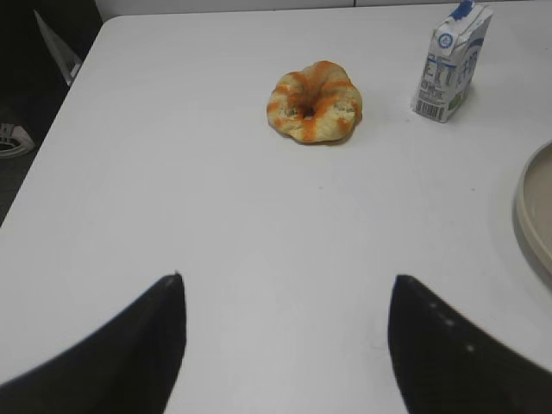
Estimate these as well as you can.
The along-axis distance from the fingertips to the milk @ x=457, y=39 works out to 0.344 metres.
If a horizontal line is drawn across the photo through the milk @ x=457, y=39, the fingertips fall below it.
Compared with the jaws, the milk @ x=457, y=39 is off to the right.
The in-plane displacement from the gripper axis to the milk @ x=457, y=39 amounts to 0.172 metres to the right and 0.063 metres up.
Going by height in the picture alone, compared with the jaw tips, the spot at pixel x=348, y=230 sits higher.
